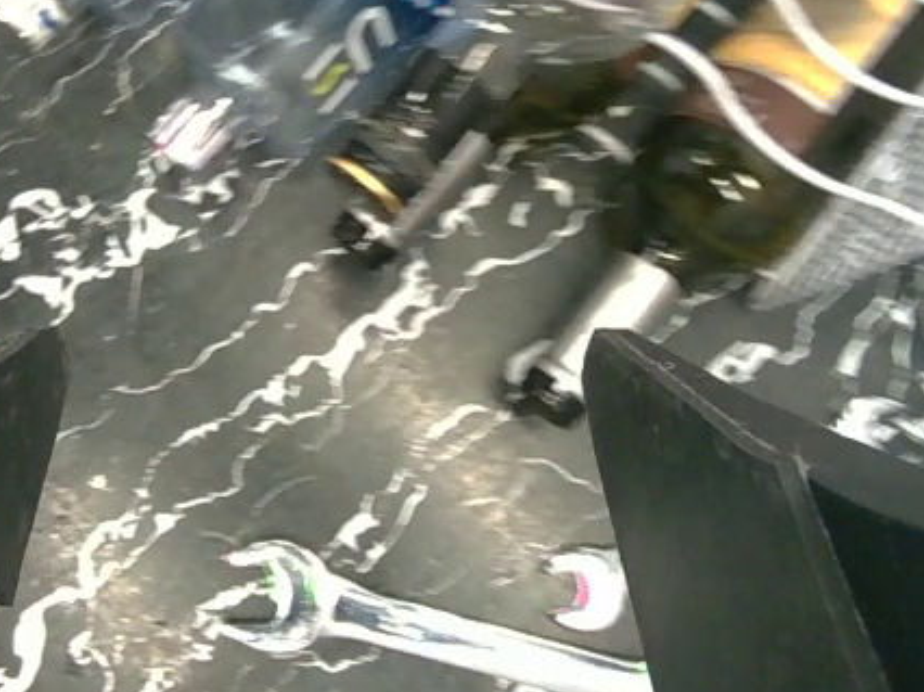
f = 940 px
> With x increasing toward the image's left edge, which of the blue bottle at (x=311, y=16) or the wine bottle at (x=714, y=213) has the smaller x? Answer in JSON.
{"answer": "the wine bottle"}
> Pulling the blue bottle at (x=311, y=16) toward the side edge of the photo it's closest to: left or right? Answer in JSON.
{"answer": "left"}
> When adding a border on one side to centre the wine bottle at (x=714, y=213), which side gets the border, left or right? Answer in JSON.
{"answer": "right"}
